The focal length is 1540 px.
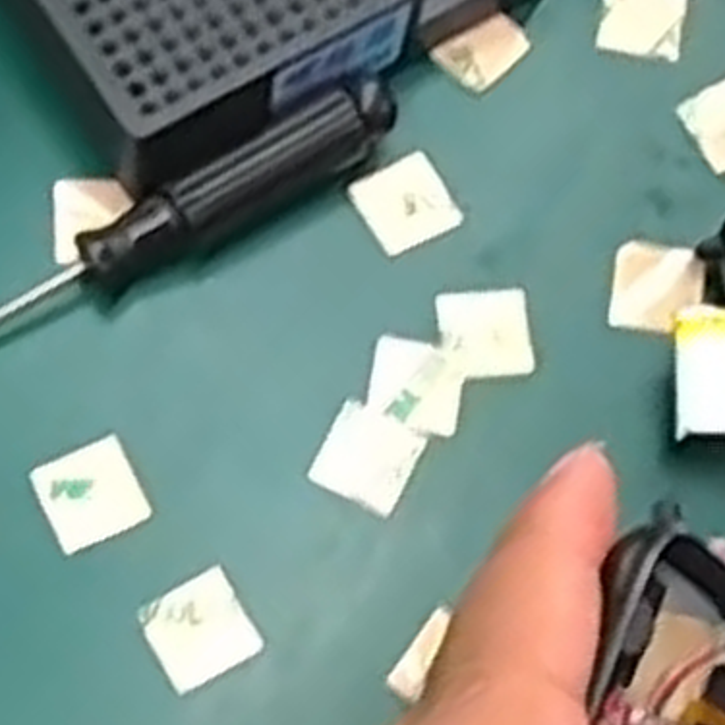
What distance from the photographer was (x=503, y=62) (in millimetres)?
287

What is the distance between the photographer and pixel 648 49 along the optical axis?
0.292m

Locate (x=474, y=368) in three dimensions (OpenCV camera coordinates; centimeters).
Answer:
(1.9, 0.1, 26.5)

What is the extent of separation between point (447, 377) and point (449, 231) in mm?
27

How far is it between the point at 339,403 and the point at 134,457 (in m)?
0.036

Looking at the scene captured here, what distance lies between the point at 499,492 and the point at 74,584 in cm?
7.2

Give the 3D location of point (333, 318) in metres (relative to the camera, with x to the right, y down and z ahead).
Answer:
(-0.005, -0.007, 0.267)

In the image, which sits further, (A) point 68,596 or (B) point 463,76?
(B) point 463,76

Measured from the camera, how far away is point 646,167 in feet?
0.929

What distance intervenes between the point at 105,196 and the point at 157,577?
0.068 meters

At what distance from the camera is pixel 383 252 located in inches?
10.68

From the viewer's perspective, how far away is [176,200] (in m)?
0.257

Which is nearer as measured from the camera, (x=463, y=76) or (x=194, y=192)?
(x=194, y=192)

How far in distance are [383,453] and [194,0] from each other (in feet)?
0.277

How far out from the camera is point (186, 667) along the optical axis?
0.241 meters

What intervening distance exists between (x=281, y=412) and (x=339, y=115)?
0.051m

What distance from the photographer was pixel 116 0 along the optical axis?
0.268 meters

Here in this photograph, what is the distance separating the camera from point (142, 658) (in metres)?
0.241

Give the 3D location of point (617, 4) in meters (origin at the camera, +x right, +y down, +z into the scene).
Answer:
(0.047, -0.065, 0.295)

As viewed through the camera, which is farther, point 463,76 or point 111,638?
point 463,76

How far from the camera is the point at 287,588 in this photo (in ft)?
0.813
